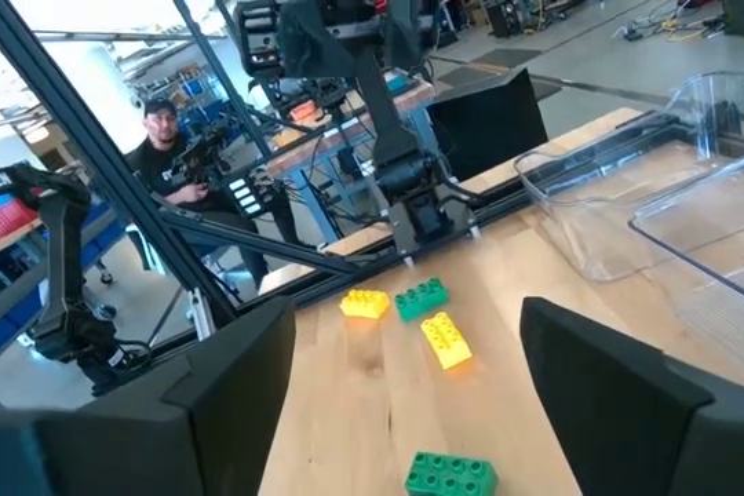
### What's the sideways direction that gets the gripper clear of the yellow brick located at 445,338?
left

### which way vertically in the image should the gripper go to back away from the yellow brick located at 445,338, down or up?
up

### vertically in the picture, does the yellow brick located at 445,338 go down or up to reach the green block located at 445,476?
down

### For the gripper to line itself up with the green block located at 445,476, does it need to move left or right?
right

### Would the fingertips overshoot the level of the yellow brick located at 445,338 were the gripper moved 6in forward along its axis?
no

